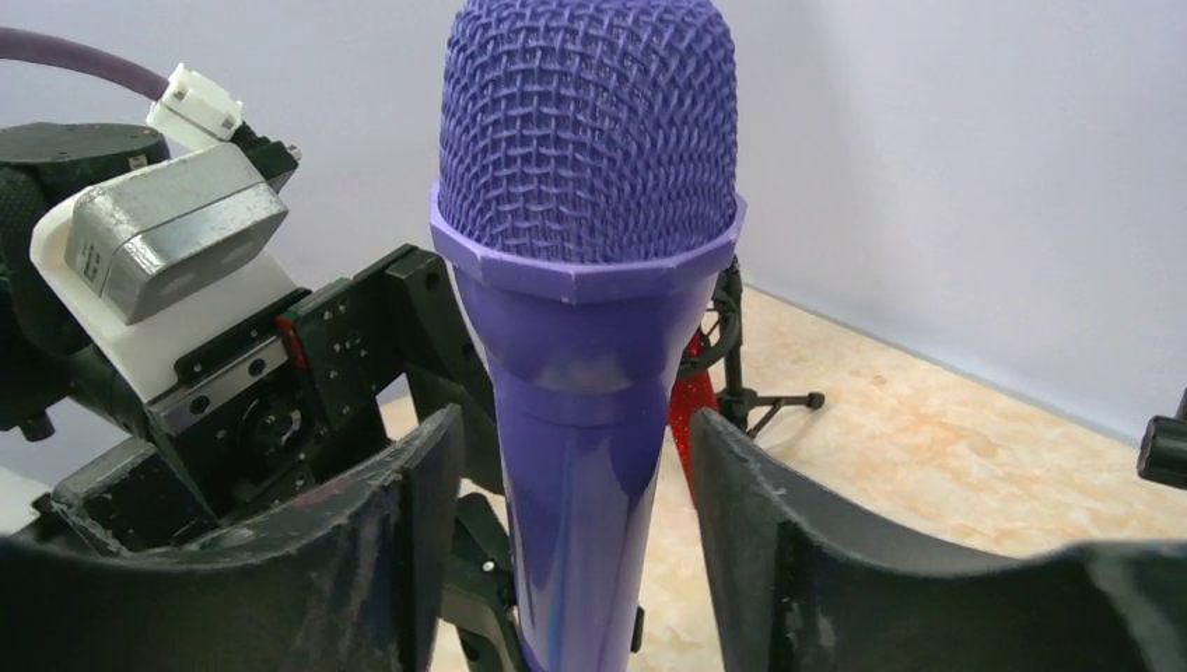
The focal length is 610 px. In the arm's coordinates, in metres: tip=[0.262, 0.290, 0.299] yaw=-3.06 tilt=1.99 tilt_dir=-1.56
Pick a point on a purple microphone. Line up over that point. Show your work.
Purple microphone: at (587, 203)
Going straight down, the gripper lands: below the image
Error right in the image ≈ 0.012 m
Error up in the image ≈ -0.049 m (measured in the arm's xy plane; from this camera angle, the point appears above the landing spot)
Image right, in the arm's axes = (cos(yaw), sin(yaw)) = (cos(-3.06), sin(-3.06)) = (-0.997, -0.082)
Image up, in the arm's axes = (-sin(yaw), cos(yaw)) = (0.082, -0.997)
Move = error right × image right + error up × image up = 0.012 × (-0.997, -0.082) + (-0.049) × (0.082, -0.997) = (-0.016, 0.048) m
New position = tip + move = (0.262, 0.290) + (-0.016, 0.048) = (0.246, 0.338) m
Distance to move = √((-0.016)² + 0.048²) = 0.051 m
Lined up before moving (within 0.02 m)? 0.051 ≥ 0.02, so no
